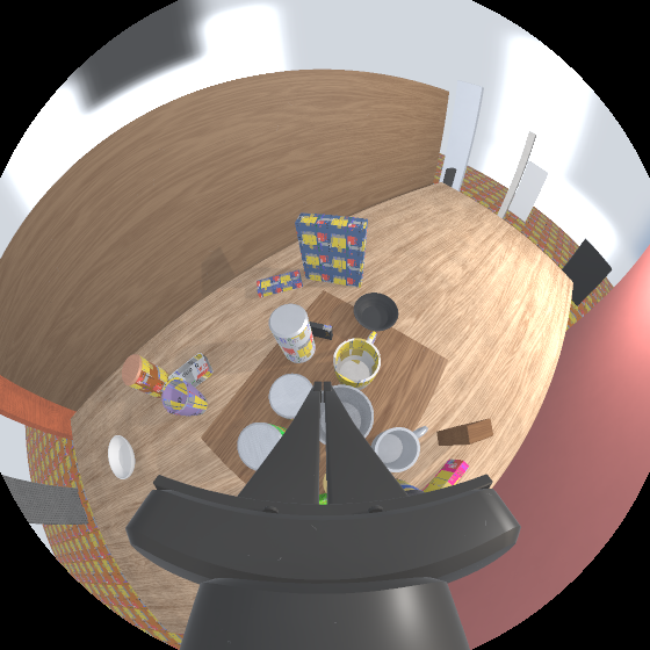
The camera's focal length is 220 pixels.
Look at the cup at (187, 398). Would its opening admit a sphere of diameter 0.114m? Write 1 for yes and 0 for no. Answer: 0
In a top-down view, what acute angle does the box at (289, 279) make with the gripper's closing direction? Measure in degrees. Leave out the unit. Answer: 14
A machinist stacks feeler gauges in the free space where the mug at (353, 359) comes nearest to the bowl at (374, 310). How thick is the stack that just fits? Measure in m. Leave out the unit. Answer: 0.016
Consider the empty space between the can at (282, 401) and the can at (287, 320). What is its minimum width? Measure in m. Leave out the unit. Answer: 0.030
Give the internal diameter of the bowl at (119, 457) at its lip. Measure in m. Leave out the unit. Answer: 0.110
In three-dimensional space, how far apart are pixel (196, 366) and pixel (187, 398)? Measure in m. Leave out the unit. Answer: 0.137
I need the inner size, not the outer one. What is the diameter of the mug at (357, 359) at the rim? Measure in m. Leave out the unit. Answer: 0.070
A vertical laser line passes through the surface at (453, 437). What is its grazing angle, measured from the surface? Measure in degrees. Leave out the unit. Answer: 0
